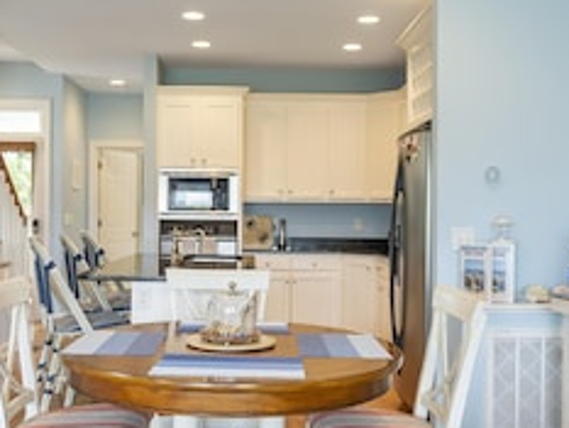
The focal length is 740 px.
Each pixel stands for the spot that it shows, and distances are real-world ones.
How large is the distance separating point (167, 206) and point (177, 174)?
0.97 ft

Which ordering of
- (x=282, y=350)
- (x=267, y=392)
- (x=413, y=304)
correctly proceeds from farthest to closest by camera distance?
(x=413, y=304) > (x=282, y=350) > (x=267, y=392)

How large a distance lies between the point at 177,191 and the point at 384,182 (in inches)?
74.3

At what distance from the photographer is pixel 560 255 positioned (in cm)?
371

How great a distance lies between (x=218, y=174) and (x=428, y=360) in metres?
3.98

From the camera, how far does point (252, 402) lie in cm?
207

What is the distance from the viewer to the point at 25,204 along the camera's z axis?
828cm

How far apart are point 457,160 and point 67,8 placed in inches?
118

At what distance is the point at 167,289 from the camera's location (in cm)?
365

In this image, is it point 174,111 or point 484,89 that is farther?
point 174,111

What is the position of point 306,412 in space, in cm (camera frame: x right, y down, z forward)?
(6, 57, 211)

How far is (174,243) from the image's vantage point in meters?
6.63

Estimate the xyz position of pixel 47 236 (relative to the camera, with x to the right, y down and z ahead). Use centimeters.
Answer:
(-248, 23, 765)

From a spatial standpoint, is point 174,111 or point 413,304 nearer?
point 413,304

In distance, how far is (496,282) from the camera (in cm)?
356

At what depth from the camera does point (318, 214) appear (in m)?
7.16

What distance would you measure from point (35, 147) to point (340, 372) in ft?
20.4

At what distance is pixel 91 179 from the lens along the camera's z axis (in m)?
8.81

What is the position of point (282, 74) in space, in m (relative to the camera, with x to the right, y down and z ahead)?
(-0.03, -1.33, 7.10)

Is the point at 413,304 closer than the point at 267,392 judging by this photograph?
No

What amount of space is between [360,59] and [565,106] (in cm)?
311

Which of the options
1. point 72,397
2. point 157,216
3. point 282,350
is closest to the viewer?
point 282,350

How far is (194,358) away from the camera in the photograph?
7.73 feet
